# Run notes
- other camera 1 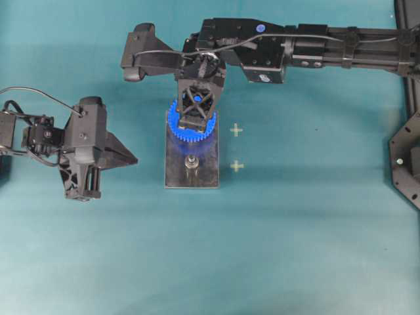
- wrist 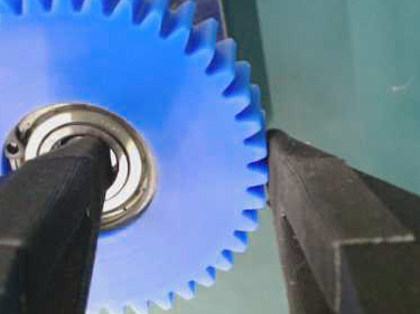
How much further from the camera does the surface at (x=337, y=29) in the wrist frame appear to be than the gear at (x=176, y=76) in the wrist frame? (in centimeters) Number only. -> 9.4
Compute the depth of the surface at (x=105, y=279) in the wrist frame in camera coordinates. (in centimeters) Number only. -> 17.1
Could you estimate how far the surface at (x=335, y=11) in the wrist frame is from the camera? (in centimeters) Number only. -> 23.6
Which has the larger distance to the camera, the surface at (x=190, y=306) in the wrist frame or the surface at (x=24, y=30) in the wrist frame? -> surface at (x=190, y=306) in the wrist frame
